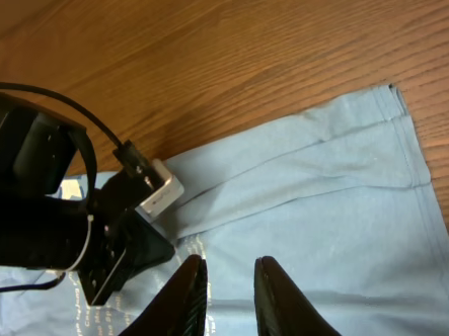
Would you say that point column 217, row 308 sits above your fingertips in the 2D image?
no
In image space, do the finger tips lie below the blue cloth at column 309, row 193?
yes
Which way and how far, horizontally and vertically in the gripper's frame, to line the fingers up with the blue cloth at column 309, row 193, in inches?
right: 3.2in / down: 4.1in
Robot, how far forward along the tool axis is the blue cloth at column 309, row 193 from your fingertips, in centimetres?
approximately 21.4cm
